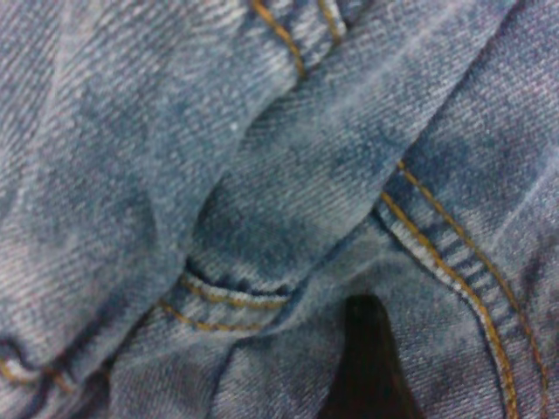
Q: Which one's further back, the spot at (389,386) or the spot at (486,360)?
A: spot at (486,360)
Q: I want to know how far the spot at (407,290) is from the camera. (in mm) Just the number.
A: 121
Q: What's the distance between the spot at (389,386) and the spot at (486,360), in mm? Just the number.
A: 47
